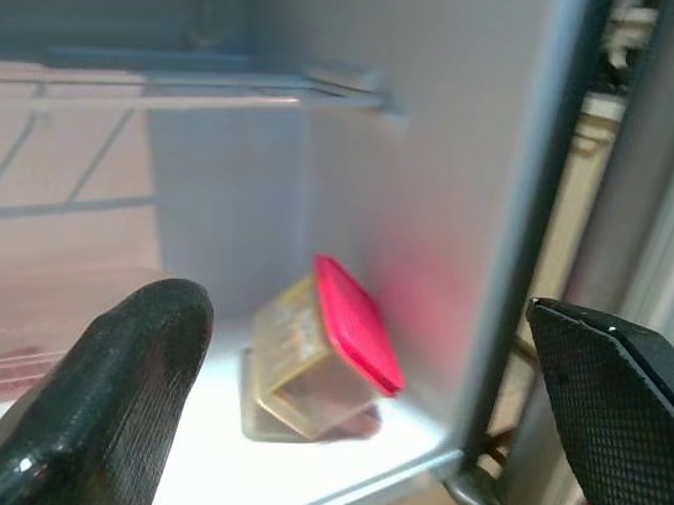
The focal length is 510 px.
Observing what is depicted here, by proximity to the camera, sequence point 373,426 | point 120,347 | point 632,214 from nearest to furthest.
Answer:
point 120,347 < point 632,214 < point 373,426

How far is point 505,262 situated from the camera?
0.840 ft

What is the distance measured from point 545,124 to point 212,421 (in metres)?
0.237

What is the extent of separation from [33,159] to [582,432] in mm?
328

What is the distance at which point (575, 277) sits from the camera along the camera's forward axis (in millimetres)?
234

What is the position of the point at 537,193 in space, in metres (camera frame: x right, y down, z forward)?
(0.094, -0.028, 0.239)

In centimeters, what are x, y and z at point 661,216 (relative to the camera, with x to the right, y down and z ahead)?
(13.0, -1.4, 20.3)

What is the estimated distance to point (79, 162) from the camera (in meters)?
0.316

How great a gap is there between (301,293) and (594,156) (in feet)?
0.549

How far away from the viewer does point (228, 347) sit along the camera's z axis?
1.130ft

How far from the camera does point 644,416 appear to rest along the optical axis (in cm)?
6.8

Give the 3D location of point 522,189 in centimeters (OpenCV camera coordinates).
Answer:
(8.8, -3.0, 23.9)

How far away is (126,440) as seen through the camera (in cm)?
6.2

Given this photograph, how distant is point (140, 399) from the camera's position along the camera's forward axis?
66 millimetres

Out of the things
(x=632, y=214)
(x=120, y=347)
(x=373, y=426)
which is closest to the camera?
(x=120, y=347)

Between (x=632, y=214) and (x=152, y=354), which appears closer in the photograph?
(x=152, y=354)

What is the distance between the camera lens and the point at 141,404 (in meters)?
0.066

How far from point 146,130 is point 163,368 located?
285 mm

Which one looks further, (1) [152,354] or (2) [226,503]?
(2) [226,503]

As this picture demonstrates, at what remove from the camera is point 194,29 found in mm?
415

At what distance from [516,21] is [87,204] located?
0.278 metres

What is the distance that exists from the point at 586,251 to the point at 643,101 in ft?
0.216

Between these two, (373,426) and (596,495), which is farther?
(373,426)
